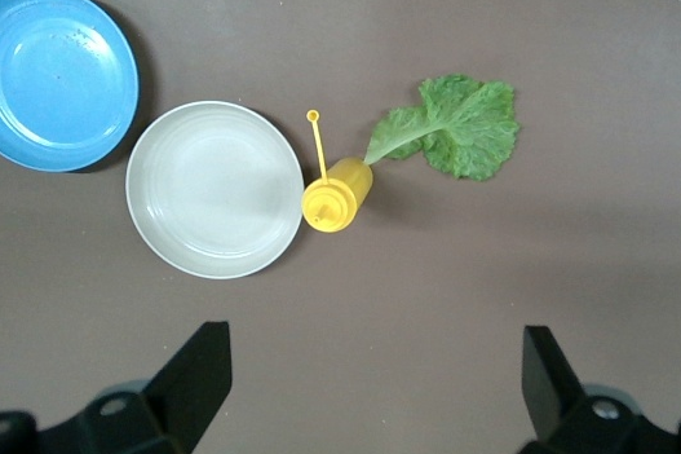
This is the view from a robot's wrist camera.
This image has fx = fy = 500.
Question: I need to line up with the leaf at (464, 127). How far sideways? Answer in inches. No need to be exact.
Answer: 3 inches right to line up with the leaf at (464, 127).

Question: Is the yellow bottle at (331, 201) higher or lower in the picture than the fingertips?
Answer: In the picture, the yellow bottle at (331, 201) appears higher than the fingertips.

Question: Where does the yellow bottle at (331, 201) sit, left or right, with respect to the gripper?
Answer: Pretty sure it's left.

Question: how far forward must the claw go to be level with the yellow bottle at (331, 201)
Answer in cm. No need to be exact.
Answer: It's 25 centimetres.

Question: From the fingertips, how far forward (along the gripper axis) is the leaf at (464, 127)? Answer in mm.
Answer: Approx. 382 millimetres.

